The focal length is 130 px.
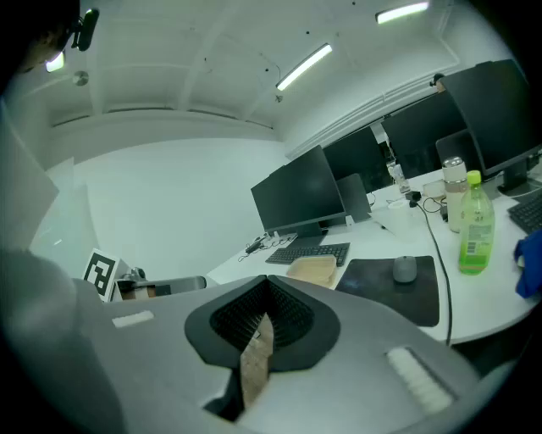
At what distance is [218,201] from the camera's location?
1.784m

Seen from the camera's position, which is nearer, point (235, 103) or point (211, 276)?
point (211, 276)

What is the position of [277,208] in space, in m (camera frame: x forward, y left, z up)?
(0.741, -0.039, 0.040)

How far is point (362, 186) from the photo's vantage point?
0.533 meters

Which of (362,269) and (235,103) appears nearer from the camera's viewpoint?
(362,269)

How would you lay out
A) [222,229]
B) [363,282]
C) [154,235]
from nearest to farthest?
[363,282], [154,235], [222,229]

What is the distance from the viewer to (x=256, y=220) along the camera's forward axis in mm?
2126

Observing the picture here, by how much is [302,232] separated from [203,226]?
134.6cm

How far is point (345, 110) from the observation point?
6.734ft

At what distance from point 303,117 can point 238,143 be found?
1858 millimetres

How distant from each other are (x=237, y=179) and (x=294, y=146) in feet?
6.884

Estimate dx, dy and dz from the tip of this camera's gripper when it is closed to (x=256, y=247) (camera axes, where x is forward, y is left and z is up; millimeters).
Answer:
(880, 107, -200)

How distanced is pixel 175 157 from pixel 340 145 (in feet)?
6.603

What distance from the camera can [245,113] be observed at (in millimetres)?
2608

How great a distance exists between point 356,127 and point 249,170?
240.7 cm

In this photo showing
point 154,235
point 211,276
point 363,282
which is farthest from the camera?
point 154,235

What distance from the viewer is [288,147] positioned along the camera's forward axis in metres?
3.384

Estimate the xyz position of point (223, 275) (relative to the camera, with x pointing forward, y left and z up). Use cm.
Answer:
(73.9, 29.4, -37.9)

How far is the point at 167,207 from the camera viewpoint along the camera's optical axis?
131.7 centimetres

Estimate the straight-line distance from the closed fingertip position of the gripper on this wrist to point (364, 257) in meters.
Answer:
0.421

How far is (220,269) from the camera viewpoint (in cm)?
85.2

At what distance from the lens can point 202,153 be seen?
71.06 inches

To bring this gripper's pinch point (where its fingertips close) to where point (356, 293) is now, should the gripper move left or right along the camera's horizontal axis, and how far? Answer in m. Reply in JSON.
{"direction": "right", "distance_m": 0.223}

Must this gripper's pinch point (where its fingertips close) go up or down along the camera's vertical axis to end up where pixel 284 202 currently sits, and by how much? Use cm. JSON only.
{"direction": "up", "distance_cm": 12.3}

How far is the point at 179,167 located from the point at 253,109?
2.246 metres

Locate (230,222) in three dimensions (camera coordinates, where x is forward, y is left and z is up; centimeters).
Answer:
(183.0, 58.6, -11.1)

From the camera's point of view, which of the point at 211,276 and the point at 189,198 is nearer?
the point at 211,276
